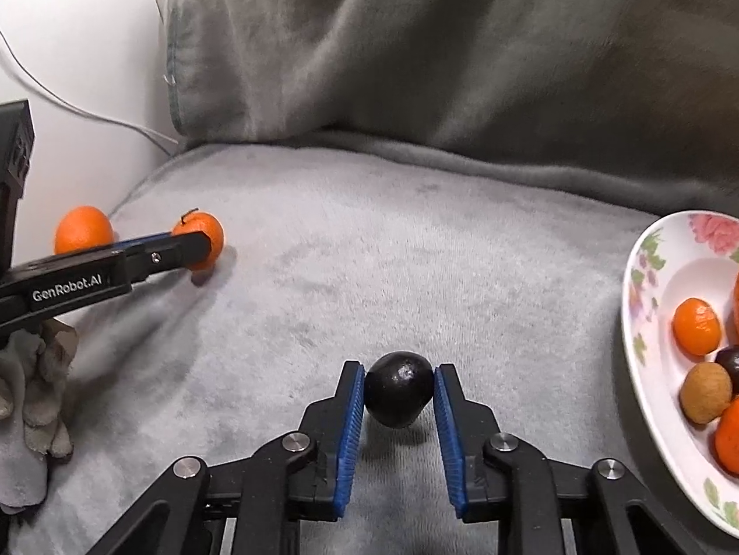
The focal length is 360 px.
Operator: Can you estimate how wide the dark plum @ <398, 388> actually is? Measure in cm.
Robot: 2.3 centimeters.
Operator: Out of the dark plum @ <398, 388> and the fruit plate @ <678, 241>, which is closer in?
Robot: The dark plum.
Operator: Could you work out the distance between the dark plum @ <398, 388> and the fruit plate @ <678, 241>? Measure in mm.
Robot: 161 millimeters.
